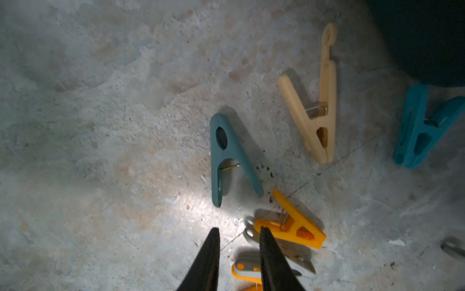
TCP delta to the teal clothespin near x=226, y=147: Left by 6 millimeters; up by 37 millimeters; forward by 34 millimeters.
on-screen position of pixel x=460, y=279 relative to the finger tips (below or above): Below.
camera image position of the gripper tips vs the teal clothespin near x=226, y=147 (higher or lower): Lower.
